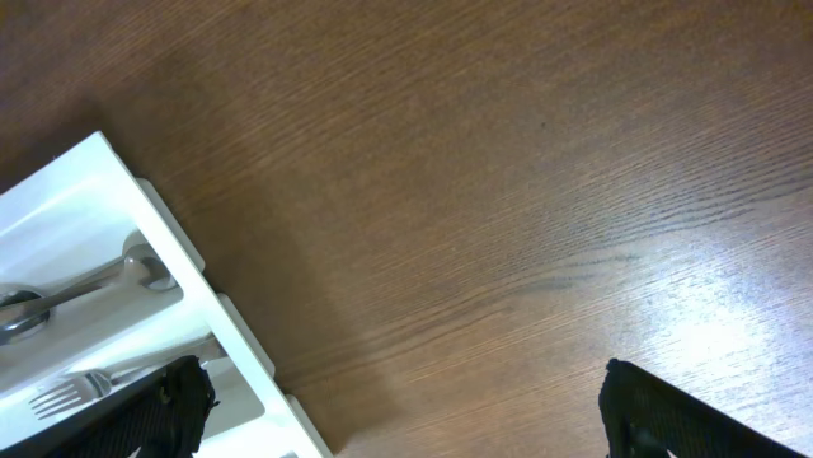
Q: Alignment to the fork near [92, 383], two components please: lateral and vertical.
[a] 268 mm to the left; 196 mm down
[b] 268 mm to the right; 196 mm down
[c] 268 mm to the left; 196 mm up
[d] 268 mm to the right; 196 mm up
A: a
Q: Project the fingertip-to-fork near [92, 383] vector onto the approach axis: how long is it?
[a] 96 mm
[b] 135 mm
[c] 189 mm
A: c
